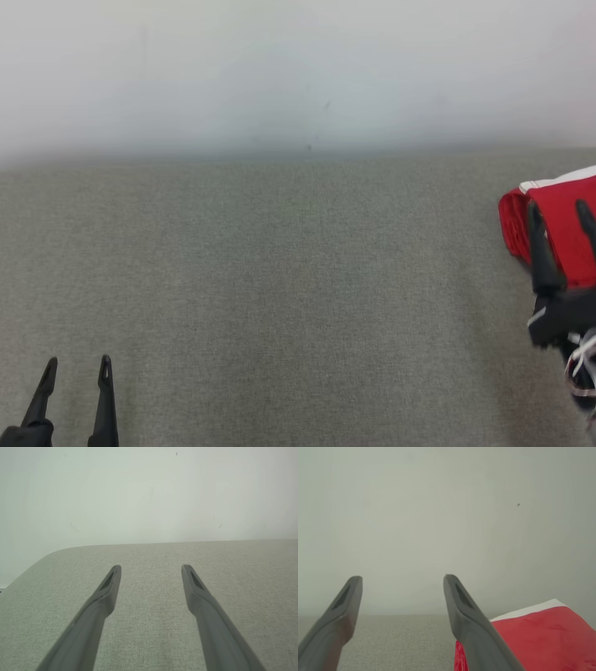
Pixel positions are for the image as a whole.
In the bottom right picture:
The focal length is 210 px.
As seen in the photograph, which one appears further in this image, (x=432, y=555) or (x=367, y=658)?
(x=432, y=555)

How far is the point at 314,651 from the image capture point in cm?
5.9

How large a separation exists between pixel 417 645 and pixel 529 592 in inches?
14.33

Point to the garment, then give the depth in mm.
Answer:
(551, 656), 240 mm

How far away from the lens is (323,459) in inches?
17.79

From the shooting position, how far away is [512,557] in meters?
0.55

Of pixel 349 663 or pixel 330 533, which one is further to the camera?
pixel 330 533

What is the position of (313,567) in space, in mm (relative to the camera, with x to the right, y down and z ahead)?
(-366, 20, 509)

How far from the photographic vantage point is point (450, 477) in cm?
48.7

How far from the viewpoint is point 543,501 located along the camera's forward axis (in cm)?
51.7

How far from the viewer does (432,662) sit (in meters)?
0.29

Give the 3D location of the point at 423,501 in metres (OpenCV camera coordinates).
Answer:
(-0.058, -0.135, 0.495)

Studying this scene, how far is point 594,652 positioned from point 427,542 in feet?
1.24

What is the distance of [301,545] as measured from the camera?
19.38 inches

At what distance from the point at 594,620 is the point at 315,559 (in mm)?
786

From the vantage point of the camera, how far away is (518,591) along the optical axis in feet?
1.88

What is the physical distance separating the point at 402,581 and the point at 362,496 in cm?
23.6
